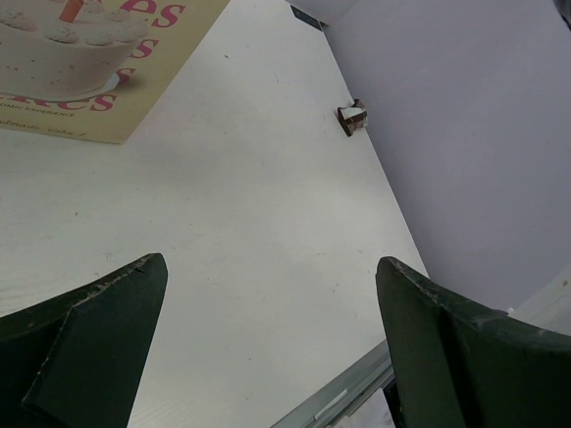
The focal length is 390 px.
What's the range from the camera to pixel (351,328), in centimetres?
It's 54.5 centimetres away.
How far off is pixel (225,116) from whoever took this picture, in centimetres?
Looks like 52.5 centimetres.
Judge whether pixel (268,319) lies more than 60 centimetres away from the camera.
nope
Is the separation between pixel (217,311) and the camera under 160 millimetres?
nope
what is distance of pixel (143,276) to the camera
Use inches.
It's roughly 5.0 inches from the lens.
